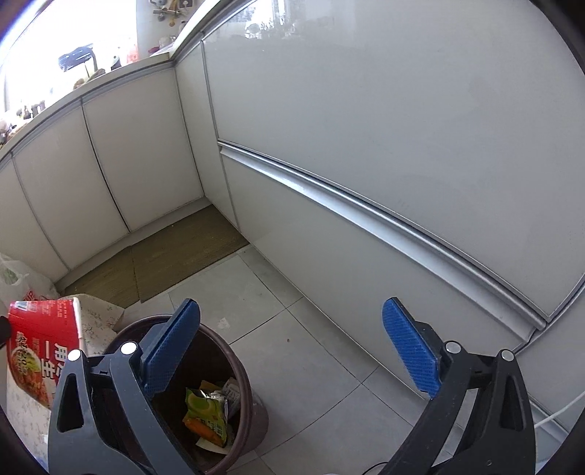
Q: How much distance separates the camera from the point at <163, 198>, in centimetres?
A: 87.8 centimetres
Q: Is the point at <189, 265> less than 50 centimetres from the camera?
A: no
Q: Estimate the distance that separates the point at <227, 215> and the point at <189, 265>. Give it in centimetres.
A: 23.9 centimetres
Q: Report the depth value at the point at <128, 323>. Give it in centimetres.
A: 57.9 centimetres
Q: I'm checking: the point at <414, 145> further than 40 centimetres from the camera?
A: no
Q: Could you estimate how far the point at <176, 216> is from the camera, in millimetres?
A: 975 millimetres
